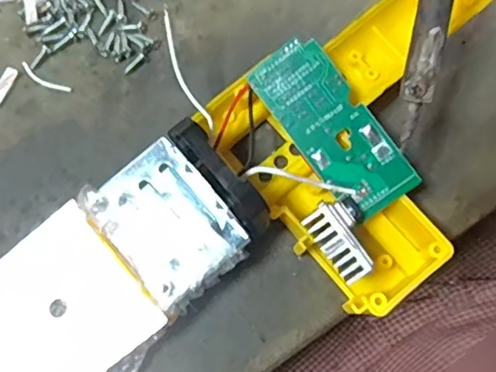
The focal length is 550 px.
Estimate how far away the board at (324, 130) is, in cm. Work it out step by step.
Endpoints: (274, 52), (390, 203)
Physical size ≈ 8.2 cm
Size in pixels = √((390 − 274)² + (203 − 52)²) = 190 px
Distance from the camera = focal length × physical size / size in pixels = 550 × 8.2 / 190 = 23.7 cm
